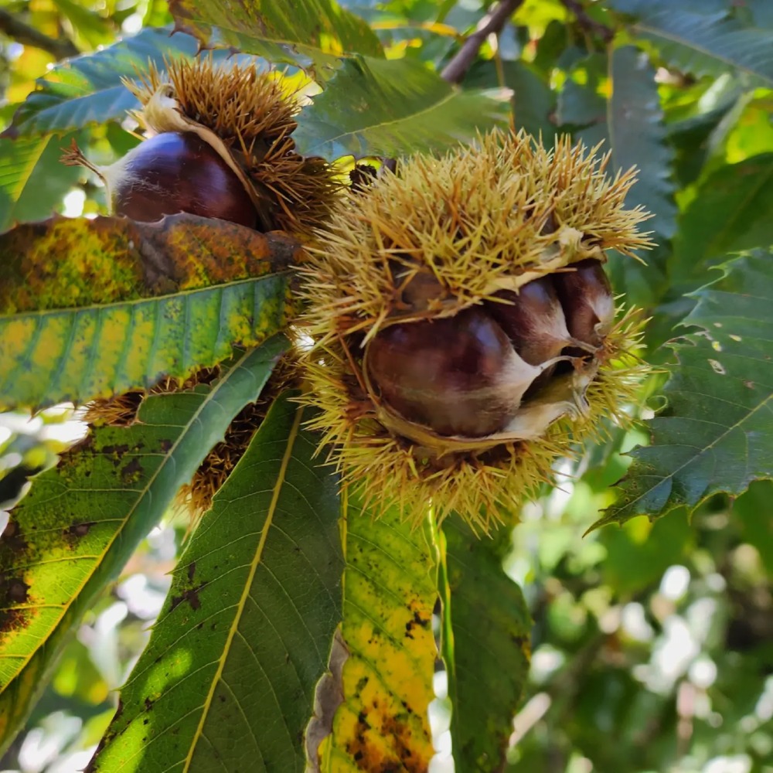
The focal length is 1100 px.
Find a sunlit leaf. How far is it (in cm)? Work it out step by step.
Position in the image: (384, 648)
Endpoints: (379, 769), (391, 514)
Apparent size = sqrt((391 - 379)**2 + (769 - 514)**2) = 255 px
True size ~ 5.9 cm
Distance = focal length * true size / apparent size = 1100 * 5.9 / 255 = 25.5 cm
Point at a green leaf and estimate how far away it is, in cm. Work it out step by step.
Position in the image: (651, 164)
Endpoints: (630, 45), (651, 301)
Apparent size = sqrt((651 - 630)**2 + (301 - 45)**2) = 257 px
True size ~ 7.4 cm
Distance = focal length * true size / apparent size = 1100 * 7.4 / 257 = 31.7 cm
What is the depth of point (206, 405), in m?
0.225
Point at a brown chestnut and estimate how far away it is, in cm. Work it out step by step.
Position in the image: (171, 181)
Endpoints: (62, 159), (250, 198)
Apparent size = sqrt((250 - 62)**2 + (198 - 159)**2) = 192 px
True size ~ 4.3 cm
Distance = focal length * true size / apparent size = 1100 * 4.3 / 192 = 24.6 cm
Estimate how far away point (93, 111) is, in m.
0.309
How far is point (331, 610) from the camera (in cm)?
23.5
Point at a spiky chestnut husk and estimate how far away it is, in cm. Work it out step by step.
Position in the image: (446, 278)
Endpoints: (378, 510), (560, 139)
Apparent size = sqrt((560 - 378)**2 + (510 - 139)**2) = 413 px
True size ~ 8.3 cm
Distance = focal length * true size / apparent size = 1100 * 8.3 / 413 = 22.1 cm
